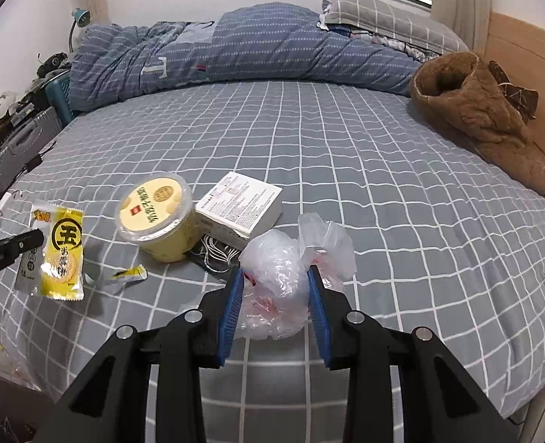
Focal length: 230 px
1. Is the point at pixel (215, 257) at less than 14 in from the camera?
Yes.
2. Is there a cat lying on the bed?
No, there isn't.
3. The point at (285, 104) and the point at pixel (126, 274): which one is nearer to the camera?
point at pixel (126, 274)
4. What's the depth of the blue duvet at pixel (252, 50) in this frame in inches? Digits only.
24.0
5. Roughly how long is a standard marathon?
A standard marathon is about 42 kilometres, or 26 miles, long.
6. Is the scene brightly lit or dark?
Bright
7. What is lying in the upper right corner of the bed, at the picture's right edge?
It is a bundled-up brown item that looks like a jacket or blanket.
